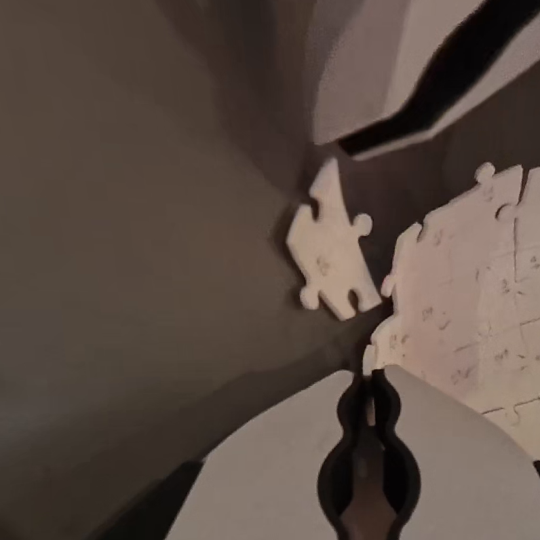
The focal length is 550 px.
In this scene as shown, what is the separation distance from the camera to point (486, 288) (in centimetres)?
16.9

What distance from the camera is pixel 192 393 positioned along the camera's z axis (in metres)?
0.12

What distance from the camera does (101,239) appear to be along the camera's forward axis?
0.359 feet

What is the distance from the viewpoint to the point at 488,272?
0.17 meters

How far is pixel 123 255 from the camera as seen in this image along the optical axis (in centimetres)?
11.1

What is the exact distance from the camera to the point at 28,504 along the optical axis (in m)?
0.09
